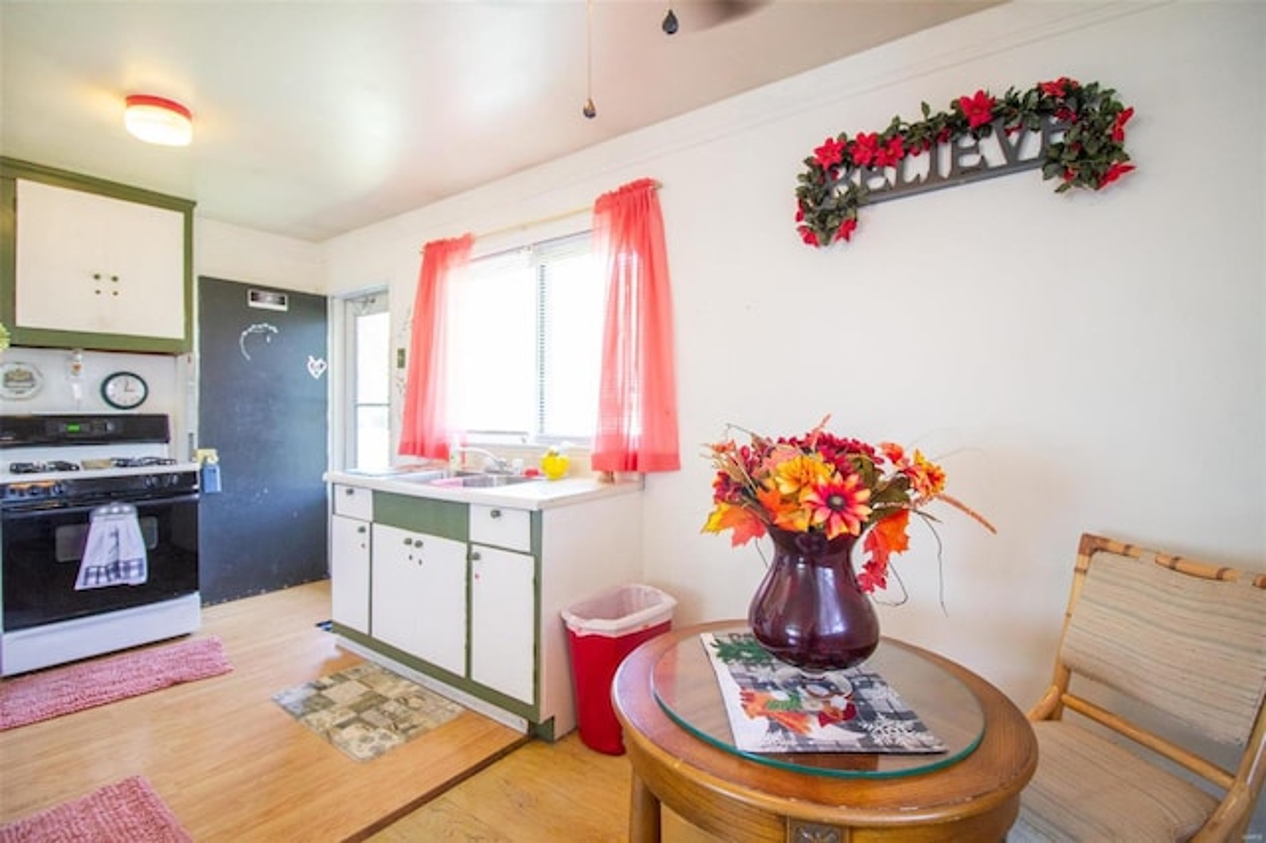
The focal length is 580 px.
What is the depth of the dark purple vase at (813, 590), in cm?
111.9
